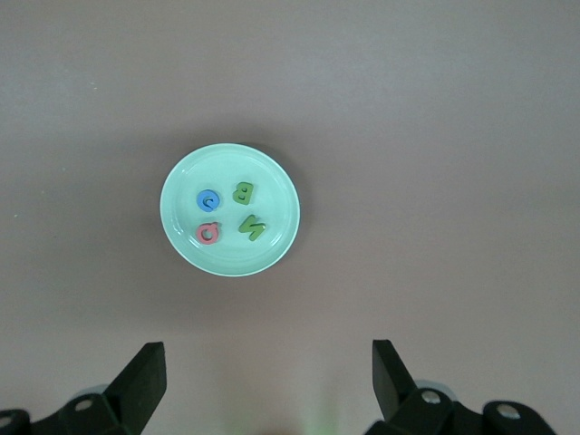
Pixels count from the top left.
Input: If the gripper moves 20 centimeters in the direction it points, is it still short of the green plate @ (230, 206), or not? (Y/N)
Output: Y
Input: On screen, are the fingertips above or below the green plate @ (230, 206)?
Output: below
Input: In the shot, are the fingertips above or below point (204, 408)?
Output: above
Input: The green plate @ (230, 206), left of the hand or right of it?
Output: left
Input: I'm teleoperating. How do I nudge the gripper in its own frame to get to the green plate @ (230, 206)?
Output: left 7.6 centimeters; up 3.7 centimeters; forward 36.0 centimeters
